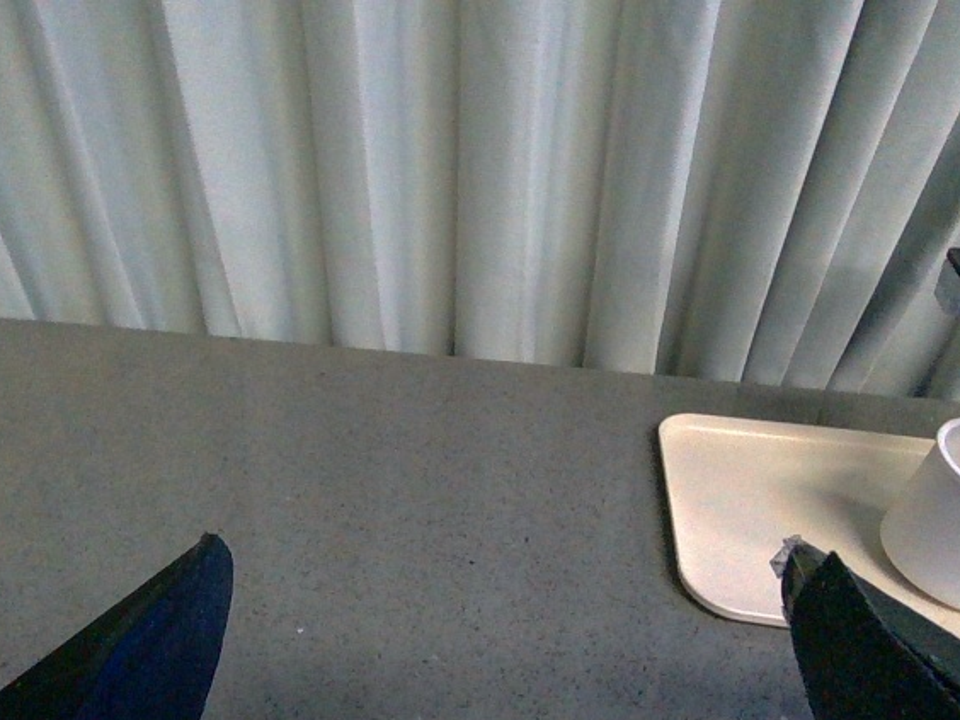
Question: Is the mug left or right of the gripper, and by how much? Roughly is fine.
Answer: 289 millimeters right

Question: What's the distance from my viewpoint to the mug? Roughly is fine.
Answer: 405 millimeters

